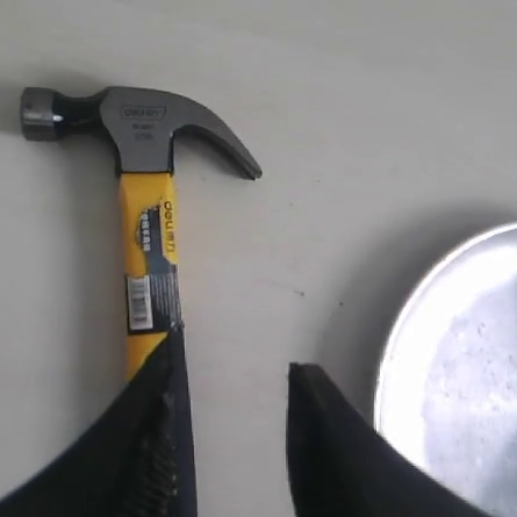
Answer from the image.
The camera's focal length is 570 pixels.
> Do you know how far the fingertips are from the hammer @ [141, 121]? (in m) A rough figure will do.
about 0.17 meters
> Relative to my fingertips, how far to the side is the shiny plate @ [489, 400]? (in m) A rough figure will do.
0.14 meters right
> what's the forward distance to the shiny plate @ [489, 400] from the fingertips along the tool axis
(in m) A rough figure will do.
about 0.16 meters
